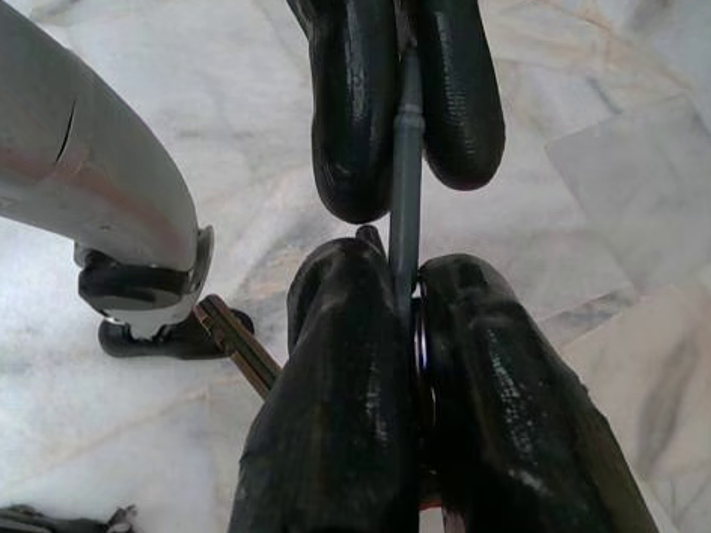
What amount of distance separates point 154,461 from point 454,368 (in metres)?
0.755

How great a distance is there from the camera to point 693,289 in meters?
0.959

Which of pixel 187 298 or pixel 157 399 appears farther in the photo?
pixel 157 399

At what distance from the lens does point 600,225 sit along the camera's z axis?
0.977m

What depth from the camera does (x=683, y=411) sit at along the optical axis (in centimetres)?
88.9

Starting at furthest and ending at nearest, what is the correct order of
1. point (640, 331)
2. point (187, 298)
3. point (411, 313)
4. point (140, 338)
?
point (640, 331) > point (140, 338) > point (187, 298) > point (411, 313)

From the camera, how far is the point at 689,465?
866mm

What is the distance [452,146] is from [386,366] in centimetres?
5.3

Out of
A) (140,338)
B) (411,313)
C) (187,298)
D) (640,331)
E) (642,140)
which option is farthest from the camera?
(642,140)

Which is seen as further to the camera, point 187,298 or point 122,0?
point 122,0

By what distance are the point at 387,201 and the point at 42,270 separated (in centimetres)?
81.9

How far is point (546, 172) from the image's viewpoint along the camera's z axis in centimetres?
100.1

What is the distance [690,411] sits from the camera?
35.05 inches

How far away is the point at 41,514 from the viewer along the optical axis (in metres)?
0.713

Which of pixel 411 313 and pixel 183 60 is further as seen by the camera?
pixel 183 60

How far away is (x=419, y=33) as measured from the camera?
0.349 feet

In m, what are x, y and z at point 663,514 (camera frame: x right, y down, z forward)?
(0.435, 0.350, 0.841)

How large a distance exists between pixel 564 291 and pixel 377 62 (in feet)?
2.912

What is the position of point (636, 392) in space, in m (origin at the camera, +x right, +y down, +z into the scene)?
(0.419, 0.188, 0.889)

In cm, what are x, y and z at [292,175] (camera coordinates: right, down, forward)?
(-9.3, -13.7, 92.2)

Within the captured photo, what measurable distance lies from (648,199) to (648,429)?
386mm

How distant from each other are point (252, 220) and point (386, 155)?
79.9 centimetres

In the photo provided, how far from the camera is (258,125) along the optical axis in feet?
3.091
